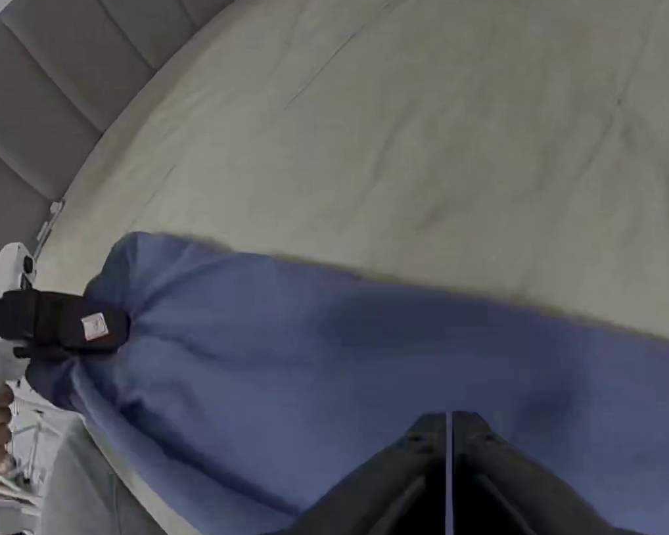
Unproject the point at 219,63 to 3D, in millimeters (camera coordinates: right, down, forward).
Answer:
(-184, -286, 485)

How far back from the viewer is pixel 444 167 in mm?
210

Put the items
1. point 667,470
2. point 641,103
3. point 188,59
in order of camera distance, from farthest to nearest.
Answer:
1. point 188,59
2. point 641,103
3. point 667,470

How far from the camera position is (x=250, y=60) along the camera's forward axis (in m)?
0.431

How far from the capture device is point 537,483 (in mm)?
59

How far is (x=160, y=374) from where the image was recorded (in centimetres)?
23.9

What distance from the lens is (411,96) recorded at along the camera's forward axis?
0.255 metres

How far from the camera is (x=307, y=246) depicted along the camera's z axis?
0.231 m

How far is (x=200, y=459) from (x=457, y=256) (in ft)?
0.623

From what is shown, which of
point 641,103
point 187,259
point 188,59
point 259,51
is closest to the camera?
point 641,103

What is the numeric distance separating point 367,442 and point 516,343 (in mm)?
83

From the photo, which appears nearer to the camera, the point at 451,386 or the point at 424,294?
the point at 451,386

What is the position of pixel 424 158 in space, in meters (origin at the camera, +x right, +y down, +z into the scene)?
(0.054, -0.068, 0.220)

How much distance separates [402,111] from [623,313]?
19.9 centimetres

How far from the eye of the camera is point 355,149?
25.2 cm

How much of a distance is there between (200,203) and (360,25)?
0.246 metres

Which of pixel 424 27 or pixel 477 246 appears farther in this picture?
pixel 424 27

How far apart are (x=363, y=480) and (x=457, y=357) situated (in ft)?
0.332

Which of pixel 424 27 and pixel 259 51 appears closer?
pixel 424 27

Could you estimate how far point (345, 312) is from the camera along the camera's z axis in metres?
0.195

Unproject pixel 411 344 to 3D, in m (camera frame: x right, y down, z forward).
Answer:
(0.036, 0.037, 0.172)

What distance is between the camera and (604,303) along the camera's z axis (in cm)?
13.4

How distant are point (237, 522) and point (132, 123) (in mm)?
602
